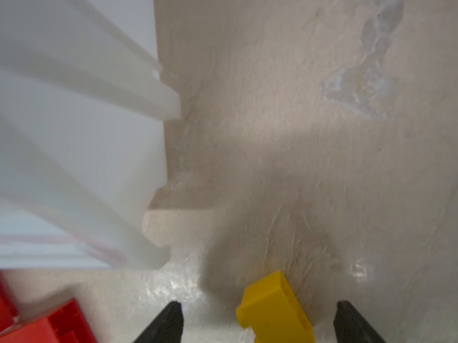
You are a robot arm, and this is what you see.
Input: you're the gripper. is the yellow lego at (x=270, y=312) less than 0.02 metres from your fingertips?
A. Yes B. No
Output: A.
